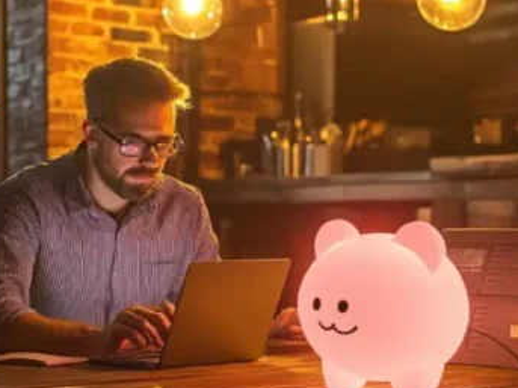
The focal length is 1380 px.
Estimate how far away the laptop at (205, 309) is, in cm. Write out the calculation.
Opposite edges: (93, 361), (290, 261)
Real size ~ 32.7 cm
Apparent size = sqrt((290 - 93)**2 + (361 - 261)**2) = 221 px
Distance = focal length * real size / apparent size = 1380 * 32.7 / 221 = 204.2 cm
